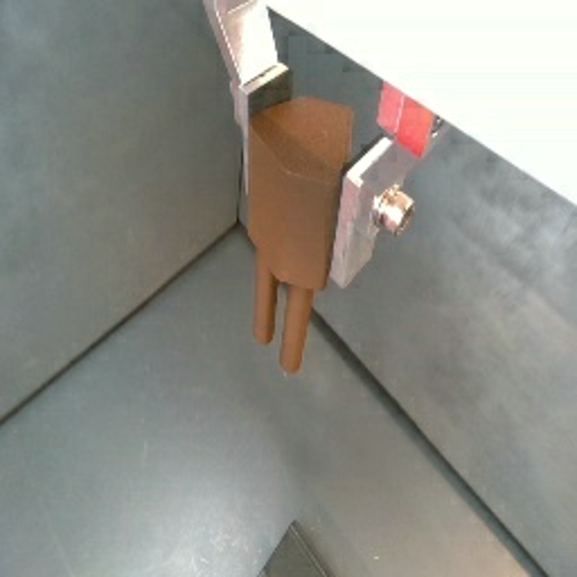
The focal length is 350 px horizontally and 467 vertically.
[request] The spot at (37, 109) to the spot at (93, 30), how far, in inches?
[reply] 2.7
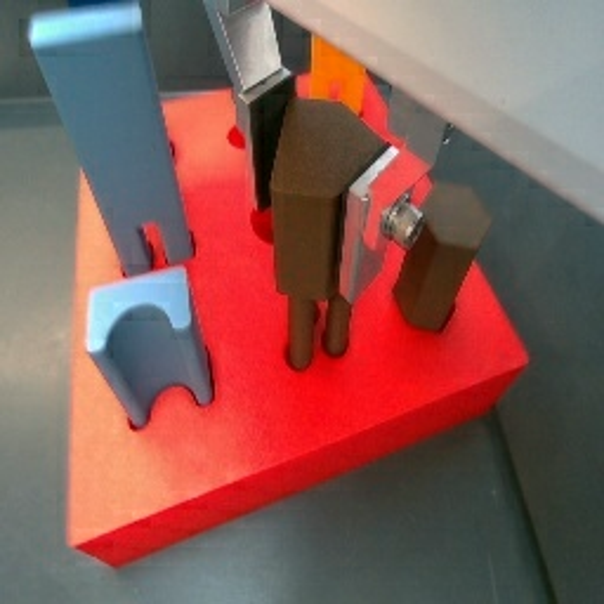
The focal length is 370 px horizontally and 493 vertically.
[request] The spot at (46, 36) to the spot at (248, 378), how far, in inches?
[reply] 5.2
